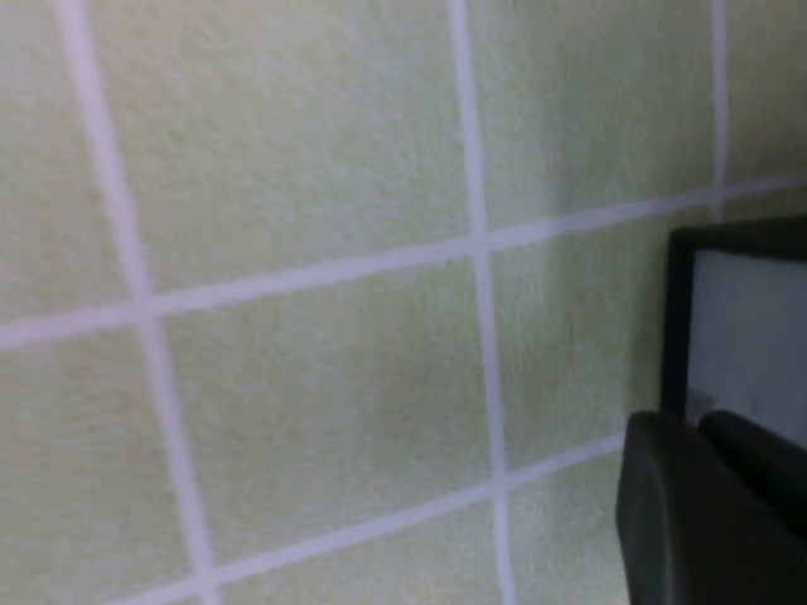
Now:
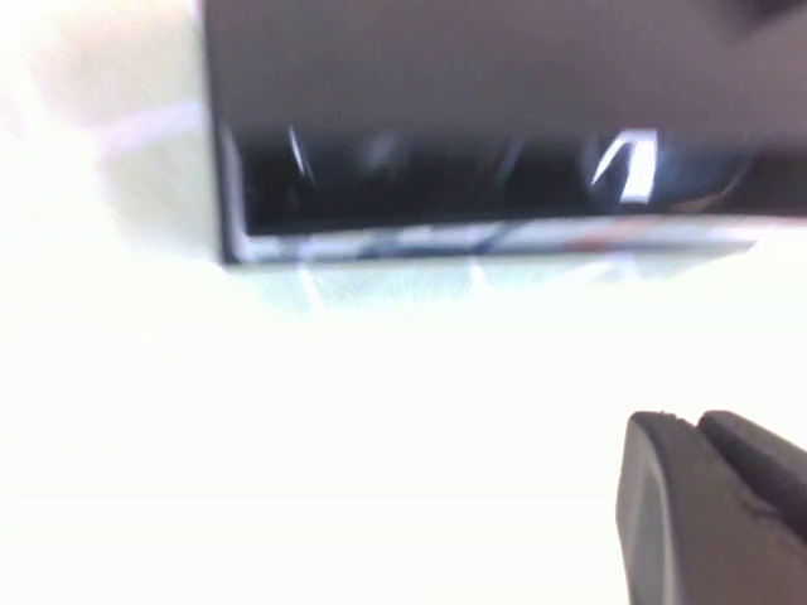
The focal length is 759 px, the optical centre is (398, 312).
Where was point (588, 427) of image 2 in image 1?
out of view
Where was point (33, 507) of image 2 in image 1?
out of view
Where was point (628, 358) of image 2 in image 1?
out of view
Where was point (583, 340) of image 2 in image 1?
out of view
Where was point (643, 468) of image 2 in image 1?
on the gripper
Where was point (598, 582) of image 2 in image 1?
out of view
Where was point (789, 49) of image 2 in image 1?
out of view
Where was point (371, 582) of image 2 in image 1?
out of view
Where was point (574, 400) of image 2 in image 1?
out of view
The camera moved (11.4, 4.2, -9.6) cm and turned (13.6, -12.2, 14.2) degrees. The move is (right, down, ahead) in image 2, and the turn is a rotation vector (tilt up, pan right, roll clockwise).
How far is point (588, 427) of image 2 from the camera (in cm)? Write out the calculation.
Match in image 1: out of view, so can't triangulate
Depth ≈ 25.6 cm
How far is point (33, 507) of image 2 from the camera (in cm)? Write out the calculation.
Match in image 1: out of view, so can't triangulate
Depth ≈ 22.5 cm
